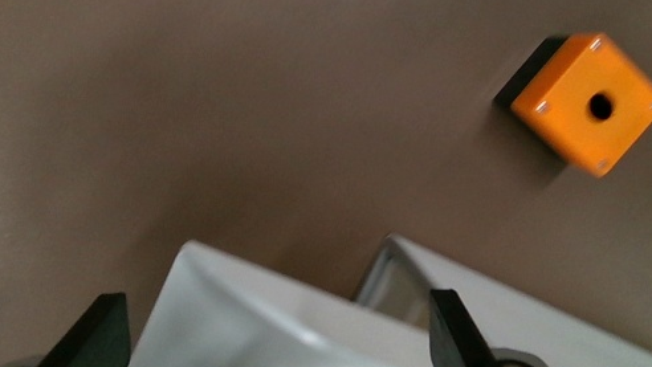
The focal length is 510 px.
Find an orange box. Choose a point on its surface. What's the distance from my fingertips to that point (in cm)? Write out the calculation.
Where the fingertips would meet: pixel (279, 300), depth ≈ 16.4 cm
Orange box: pixel (589, 101), depth ≈ 36.6 cm
Forward = object depth - fingertip depth = 36.6 - 16.4 = 20.2 cm
Right of the fingertips ≈ 20.9 cm
Down from the fingertips ≈ -6.8 cm
Straight-line distance = √(forward² + right² + down²) = √(20.2² + 20.9² + (-6.8)²) = 29.9 cm
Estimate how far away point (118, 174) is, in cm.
39.6
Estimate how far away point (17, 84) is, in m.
0.379
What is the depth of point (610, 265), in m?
0.454
